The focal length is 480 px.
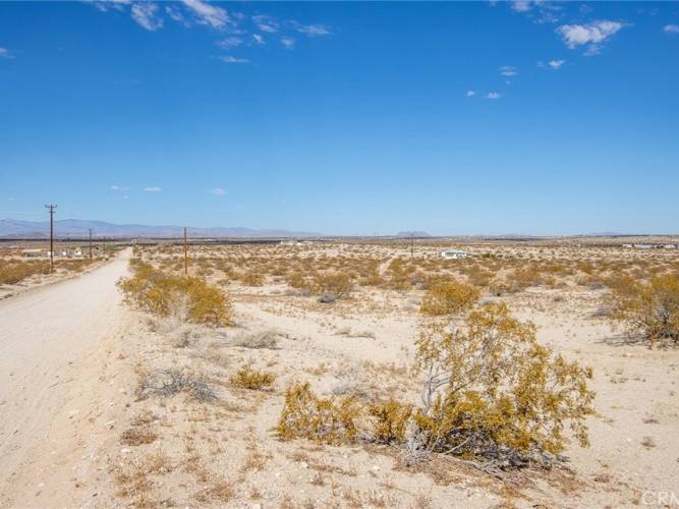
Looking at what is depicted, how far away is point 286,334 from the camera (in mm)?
15957

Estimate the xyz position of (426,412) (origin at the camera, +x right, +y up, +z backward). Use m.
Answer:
(1.21, -2.22, -6.62)

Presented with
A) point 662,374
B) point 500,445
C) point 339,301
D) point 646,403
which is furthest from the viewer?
point 339,301

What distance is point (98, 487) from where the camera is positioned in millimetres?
5284

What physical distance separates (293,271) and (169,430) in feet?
116

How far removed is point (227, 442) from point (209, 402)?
5.63ft

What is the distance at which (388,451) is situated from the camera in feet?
21.2

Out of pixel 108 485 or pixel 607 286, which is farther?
pixel 607 286

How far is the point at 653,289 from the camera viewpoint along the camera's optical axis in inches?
563

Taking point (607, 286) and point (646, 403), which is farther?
point (607, 286)

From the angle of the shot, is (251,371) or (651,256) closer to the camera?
(251,371)

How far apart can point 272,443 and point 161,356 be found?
585 cm

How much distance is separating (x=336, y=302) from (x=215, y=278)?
16.7 m

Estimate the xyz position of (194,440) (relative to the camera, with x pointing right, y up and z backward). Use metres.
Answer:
(-1.96, -2.53, -6.56)

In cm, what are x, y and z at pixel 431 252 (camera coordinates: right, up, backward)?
(1458, 20, -7497)

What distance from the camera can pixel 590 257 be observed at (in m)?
65.2

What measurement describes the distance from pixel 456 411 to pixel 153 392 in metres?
5.25

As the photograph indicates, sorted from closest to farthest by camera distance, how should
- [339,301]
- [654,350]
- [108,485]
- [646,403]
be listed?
[108,485], [646,403], [654,350], [339,301]

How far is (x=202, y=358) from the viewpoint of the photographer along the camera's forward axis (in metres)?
11.4

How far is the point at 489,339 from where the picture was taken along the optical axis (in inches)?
266

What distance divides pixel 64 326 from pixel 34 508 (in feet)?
41.3

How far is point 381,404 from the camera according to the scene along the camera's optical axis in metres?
8.70

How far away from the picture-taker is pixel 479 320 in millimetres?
6879
